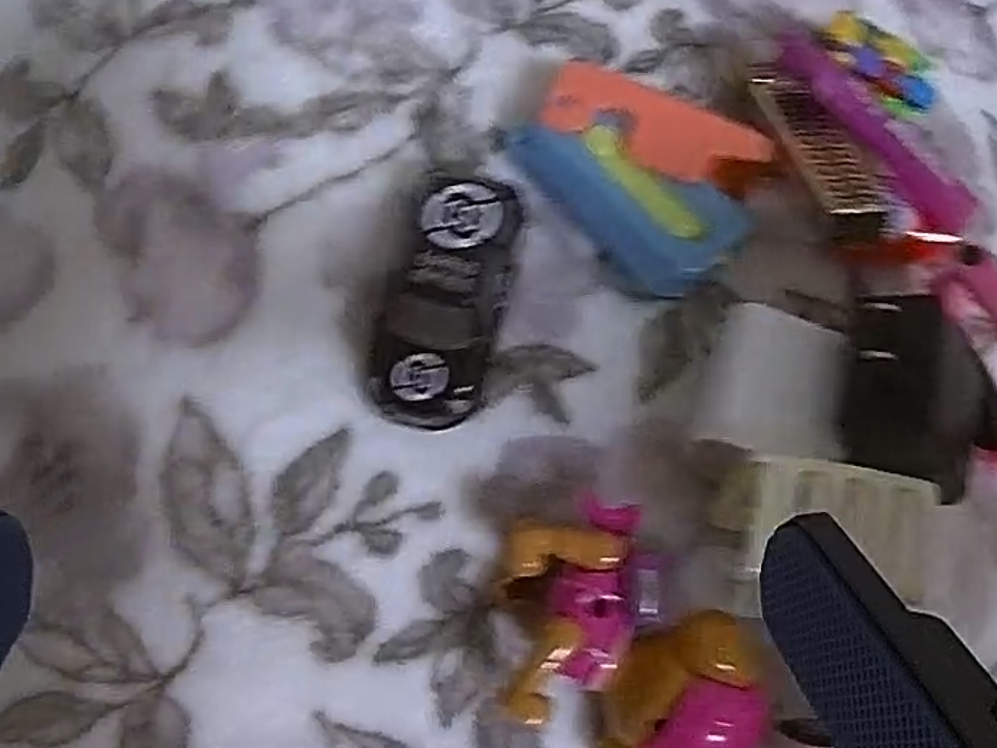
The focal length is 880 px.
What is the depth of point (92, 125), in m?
0.274
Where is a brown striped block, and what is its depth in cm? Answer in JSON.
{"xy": [826, 165], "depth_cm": 22.2}
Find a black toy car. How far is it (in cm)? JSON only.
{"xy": [447, 301], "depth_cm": 21.8}
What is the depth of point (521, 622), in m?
0.204
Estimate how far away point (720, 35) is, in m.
0.283
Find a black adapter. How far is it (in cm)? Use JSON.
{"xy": [911, 394], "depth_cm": 17.8}
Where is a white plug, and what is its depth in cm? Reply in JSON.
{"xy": [768, 386], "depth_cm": 20.2}
